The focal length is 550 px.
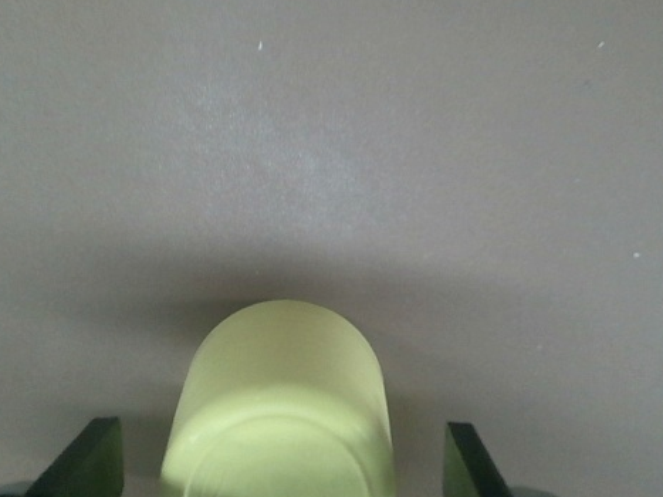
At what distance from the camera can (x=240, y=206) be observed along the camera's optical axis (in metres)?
0.20

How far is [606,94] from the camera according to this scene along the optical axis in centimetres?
21.1

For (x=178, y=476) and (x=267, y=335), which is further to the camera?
(x=267, y=335)

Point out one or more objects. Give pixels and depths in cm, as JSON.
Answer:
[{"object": "cup", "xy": [278, 440], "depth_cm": 12.6}]

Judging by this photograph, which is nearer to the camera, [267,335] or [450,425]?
[450,425]

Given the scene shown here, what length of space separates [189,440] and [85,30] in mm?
154

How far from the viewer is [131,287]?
203 mm

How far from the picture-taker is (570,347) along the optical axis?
0.21 metres

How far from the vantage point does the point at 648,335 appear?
0.22 m

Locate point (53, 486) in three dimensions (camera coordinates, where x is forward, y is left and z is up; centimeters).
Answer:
(11.7, 6.0, -5.1)

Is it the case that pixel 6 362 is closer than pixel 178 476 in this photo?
No

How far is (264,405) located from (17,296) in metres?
0.12

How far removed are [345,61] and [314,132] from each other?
2.9 centimetres

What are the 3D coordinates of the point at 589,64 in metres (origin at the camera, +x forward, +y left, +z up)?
(0.211, -0.100, 0.071)

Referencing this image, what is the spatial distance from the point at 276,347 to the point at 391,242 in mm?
70

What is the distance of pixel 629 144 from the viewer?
0.698 feet

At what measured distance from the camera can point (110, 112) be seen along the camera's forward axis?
0.656ft

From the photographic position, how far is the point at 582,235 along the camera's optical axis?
0.698ft
